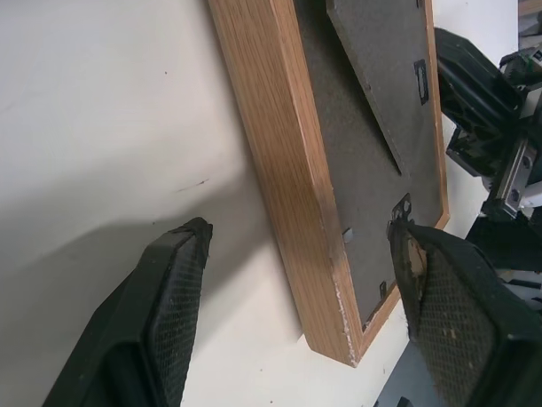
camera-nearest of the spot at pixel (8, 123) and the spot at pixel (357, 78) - The spot at pixel (8, 123).
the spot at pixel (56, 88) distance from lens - 8 cm.
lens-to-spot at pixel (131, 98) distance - 9 cm.
